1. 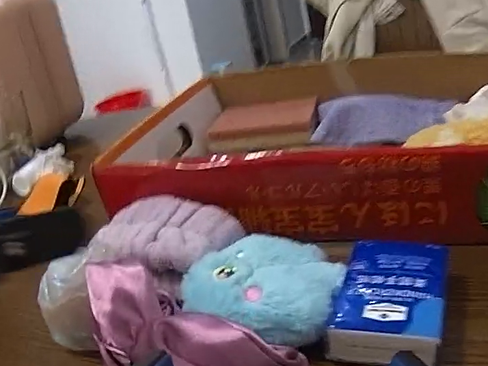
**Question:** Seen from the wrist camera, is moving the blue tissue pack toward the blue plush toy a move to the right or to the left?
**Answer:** left

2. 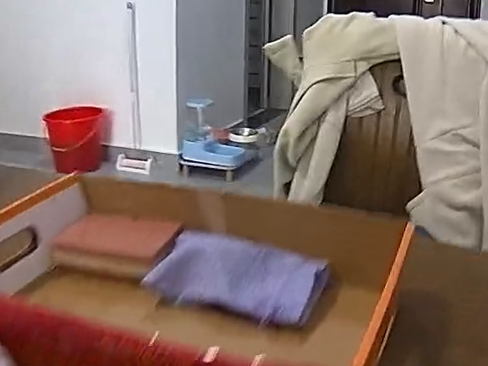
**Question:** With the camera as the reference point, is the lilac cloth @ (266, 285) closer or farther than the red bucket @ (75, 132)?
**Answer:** closer

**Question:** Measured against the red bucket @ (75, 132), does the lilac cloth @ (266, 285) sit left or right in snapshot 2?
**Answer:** right

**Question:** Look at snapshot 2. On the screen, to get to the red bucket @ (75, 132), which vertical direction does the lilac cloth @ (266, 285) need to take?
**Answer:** up

